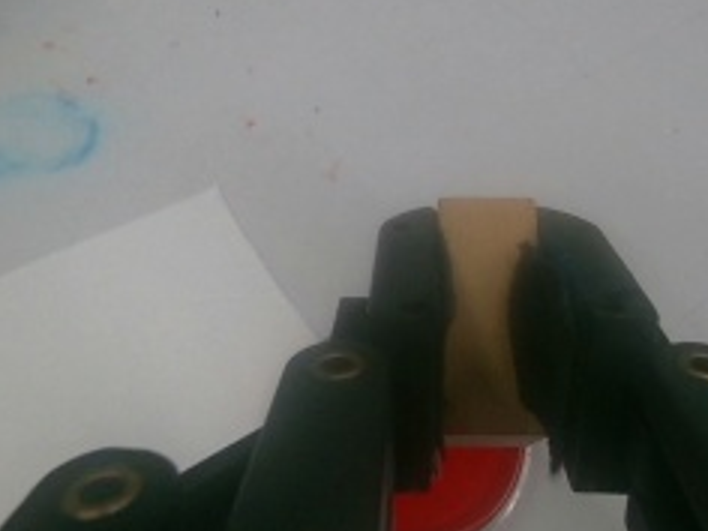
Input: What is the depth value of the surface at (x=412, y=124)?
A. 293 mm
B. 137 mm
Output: A.
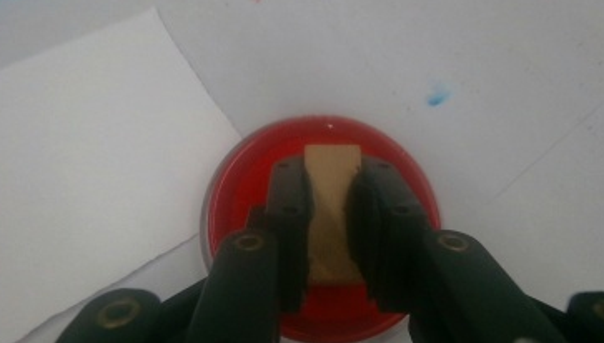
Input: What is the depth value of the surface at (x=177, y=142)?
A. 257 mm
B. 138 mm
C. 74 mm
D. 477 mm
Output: B.
